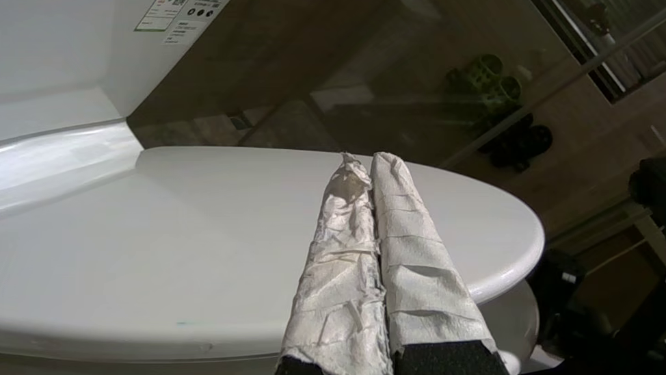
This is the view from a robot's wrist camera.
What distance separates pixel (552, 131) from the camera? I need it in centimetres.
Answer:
Maybe 162.6 cm.
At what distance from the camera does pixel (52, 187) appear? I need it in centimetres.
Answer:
It's roughly 45.1 cm from the lens.
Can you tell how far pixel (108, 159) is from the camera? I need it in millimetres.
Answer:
Maybe 537 mm.
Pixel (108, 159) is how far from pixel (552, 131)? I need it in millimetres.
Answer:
They're about 1538 mm apart.
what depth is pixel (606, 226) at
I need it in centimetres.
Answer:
Estimated at 113.8 cm.
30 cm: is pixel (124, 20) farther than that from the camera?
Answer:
yes
